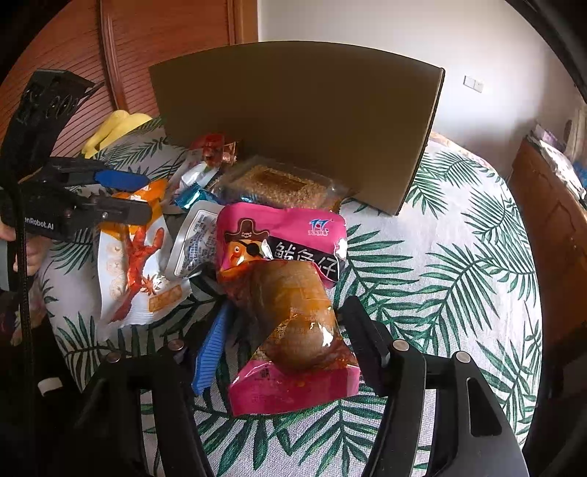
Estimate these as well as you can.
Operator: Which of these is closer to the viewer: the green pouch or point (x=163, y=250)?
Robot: I can't find the green pouch in this picture.
Operator: Can you see the pink pouch?
Robot: yes
